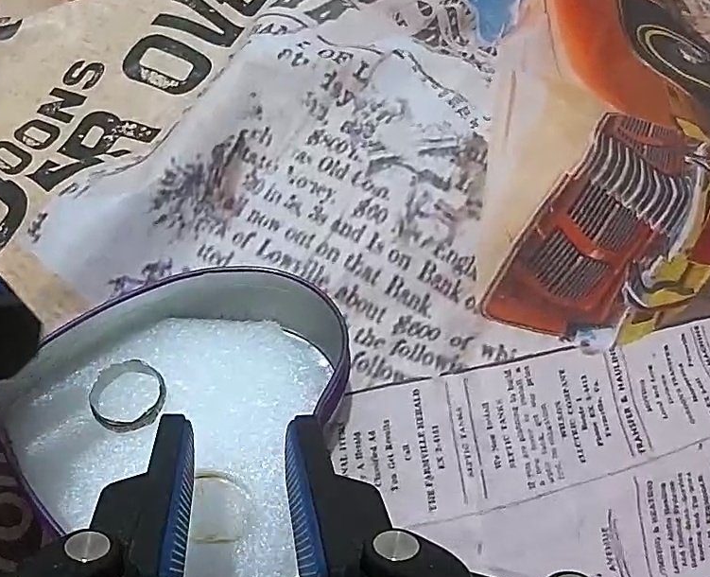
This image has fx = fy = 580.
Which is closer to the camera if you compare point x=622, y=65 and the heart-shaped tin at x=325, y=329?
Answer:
The heart-shaped tin at x=325, y=329 is closest.
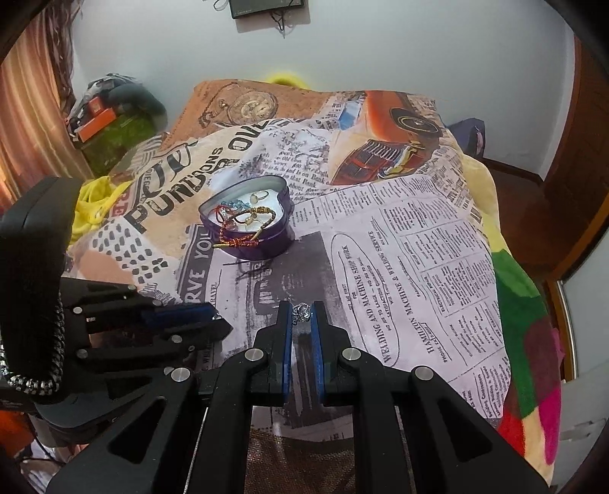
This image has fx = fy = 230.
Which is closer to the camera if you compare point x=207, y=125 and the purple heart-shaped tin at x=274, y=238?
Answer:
The purple heart-shaped tin at x=274, y=238 is closest.
